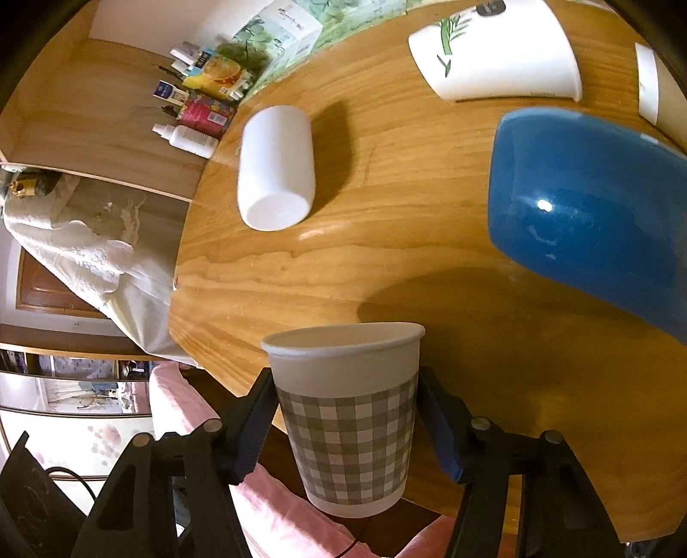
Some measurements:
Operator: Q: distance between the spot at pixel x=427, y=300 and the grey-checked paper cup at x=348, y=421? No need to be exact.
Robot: 75 millimeters
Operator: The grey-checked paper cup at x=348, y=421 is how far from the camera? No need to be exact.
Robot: 85 millimeters
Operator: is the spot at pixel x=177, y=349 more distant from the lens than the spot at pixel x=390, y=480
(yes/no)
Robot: yes
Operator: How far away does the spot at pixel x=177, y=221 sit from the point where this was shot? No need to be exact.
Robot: 474 millimeters
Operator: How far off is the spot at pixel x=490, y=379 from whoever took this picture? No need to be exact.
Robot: 107 millimeters
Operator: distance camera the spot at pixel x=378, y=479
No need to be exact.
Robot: 91 millimeters
